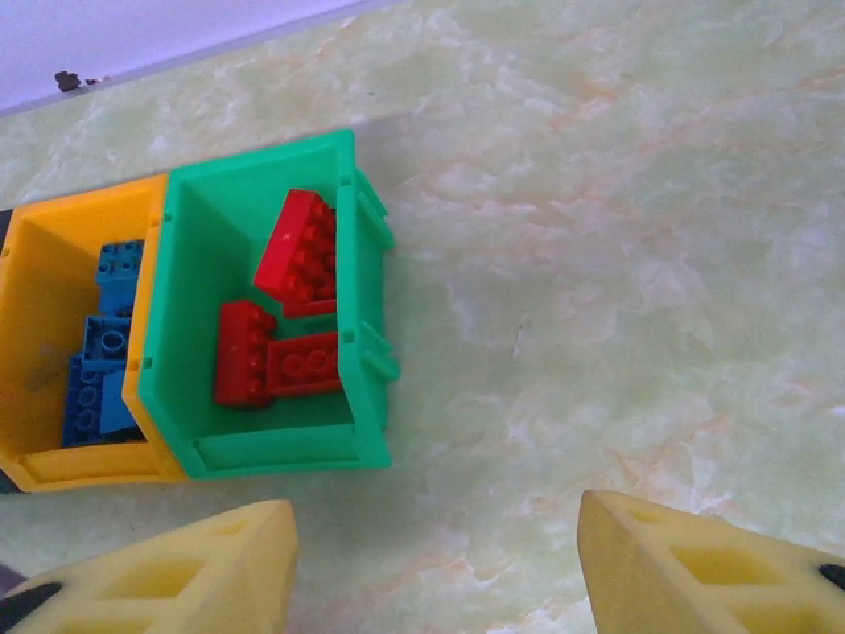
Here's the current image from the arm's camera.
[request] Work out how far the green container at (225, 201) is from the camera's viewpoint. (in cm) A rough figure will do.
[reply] 33 centimeters.
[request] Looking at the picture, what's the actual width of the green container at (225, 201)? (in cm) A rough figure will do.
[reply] 13 centimeters.
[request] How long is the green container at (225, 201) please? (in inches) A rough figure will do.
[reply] 7 inches.
